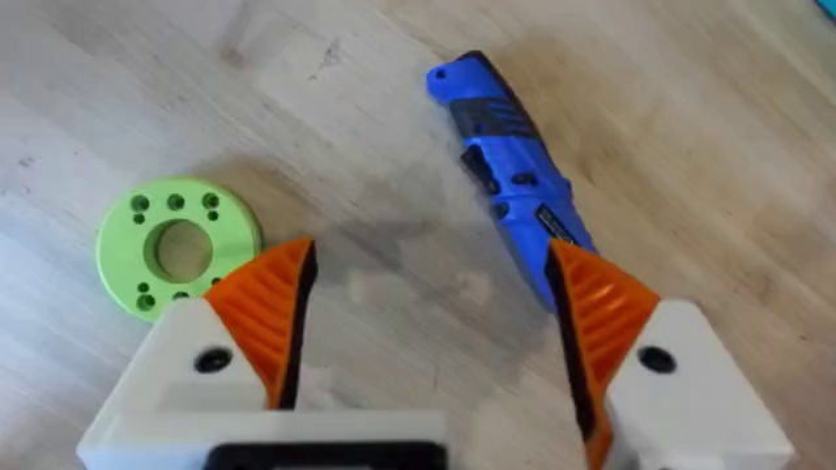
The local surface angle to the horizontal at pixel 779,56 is 0 deg.
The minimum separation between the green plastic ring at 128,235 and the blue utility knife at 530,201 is 12.7 centimeters.
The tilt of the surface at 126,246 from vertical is 88 deg.
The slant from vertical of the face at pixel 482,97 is 80 deg.
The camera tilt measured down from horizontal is 80 deg.
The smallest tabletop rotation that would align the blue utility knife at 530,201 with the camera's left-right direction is 61 deg.
